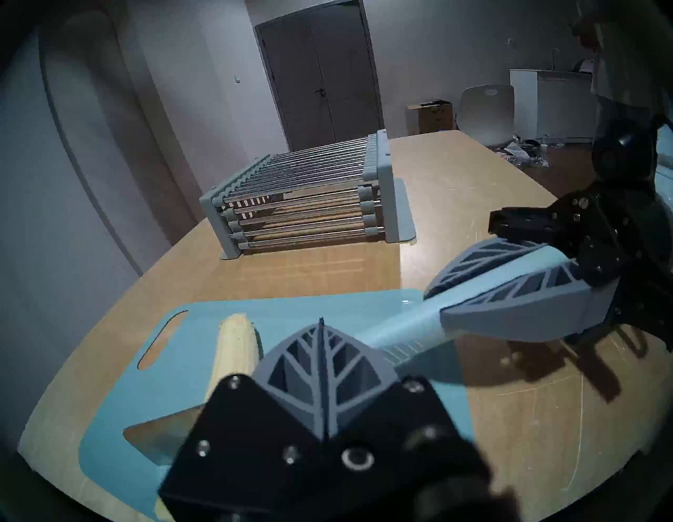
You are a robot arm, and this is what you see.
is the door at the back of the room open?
no, it's shut

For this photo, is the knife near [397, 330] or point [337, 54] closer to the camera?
That's the knife near [397, 330].

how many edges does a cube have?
12

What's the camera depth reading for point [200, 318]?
255 millimeters.

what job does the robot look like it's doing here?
cutting food on a board

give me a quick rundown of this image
Two robot grippers work over a wooden table with a light blue board, a pale yellow elongated food item, a blade and a grey rack with metal rods, in a room with a dark double door.

